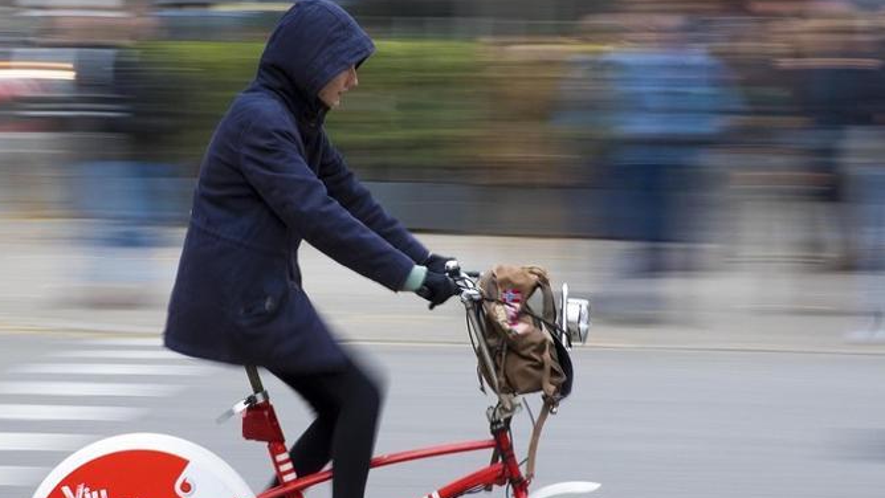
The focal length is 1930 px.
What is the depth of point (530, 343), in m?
4.812
